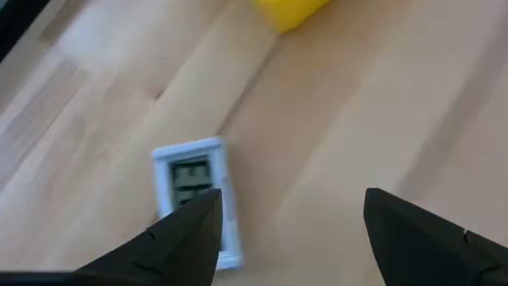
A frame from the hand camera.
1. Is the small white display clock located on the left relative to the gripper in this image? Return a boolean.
True
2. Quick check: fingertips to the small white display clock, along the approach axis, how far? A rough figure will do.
Roughly 0.05 meters.
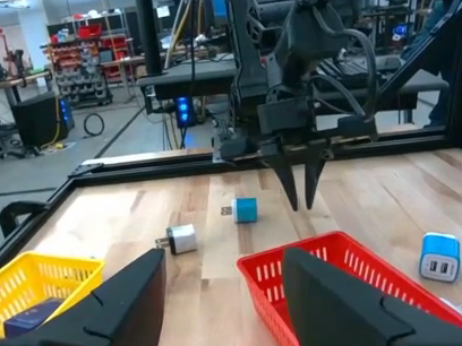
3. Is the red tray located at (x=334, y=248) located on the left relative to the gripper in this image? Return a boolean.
False
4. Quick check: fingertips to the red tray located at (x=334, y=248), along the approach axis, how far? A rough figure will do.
Roughly 0.22 meters.
